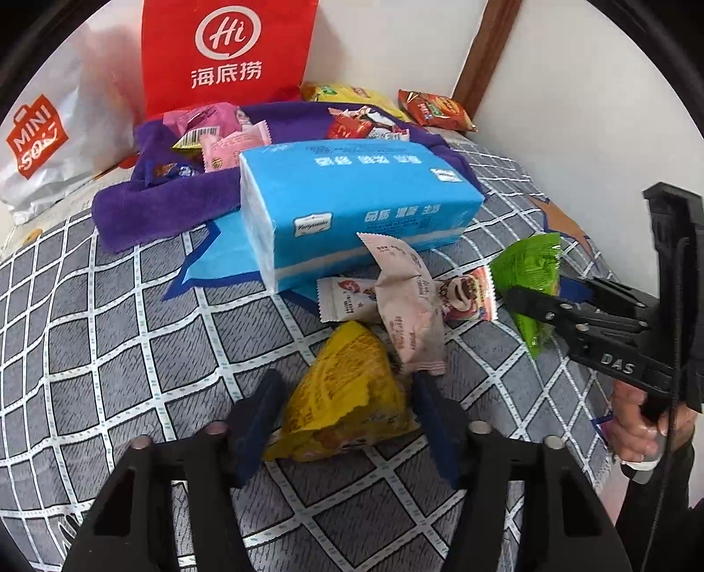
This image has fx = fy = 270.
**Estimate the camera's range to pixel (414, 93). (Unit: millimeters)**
442

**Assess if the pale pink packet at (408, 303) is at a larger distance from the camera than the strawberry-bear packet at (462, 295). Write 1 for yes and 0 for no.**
0

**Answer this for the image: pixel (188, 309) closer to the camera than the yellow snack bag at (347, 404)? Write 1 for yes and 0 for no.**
0

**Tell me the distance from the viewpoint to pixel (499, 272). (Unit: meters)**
0.188

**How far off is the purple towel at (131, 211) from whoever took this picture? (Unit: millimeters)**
135

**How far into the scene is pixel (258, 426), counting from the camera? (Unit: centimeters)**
8.0

